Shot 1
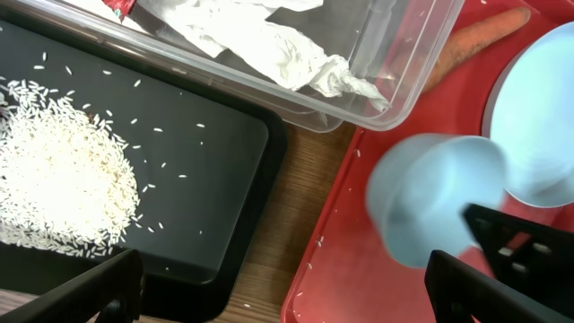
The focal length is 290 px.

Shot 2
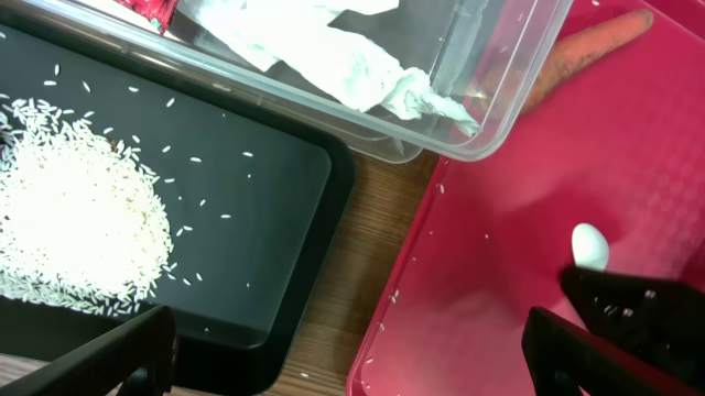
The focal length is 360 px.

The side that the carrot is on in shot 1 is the right.
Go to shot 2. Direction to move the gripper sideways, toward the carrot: right.
